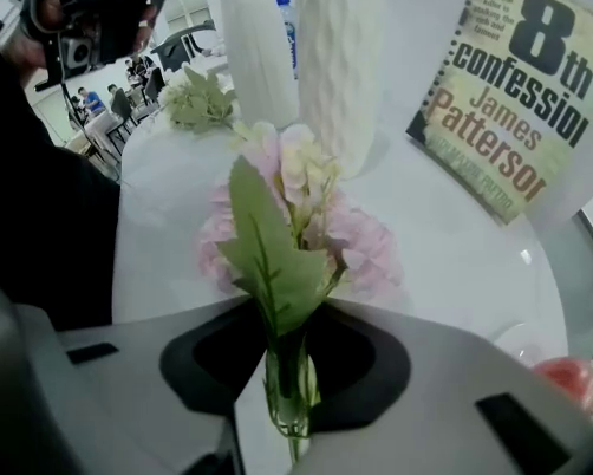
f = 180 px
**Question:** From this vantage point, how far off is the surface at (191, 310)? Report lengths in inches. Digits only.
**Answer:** 5.5

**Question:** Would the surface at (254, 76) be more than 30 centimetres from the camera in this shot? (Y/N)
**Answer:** N.

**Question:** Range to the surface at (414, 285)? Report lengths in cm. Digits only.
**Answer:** 13.4

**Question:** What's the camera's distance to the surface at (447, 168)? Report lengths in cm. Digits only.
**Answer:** 17.6

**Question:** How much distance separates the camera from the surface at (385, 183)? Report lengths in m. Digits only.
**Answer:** 0.179

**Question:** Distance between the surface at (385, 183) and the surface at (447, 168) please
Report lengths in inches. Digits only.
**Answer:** 3.8

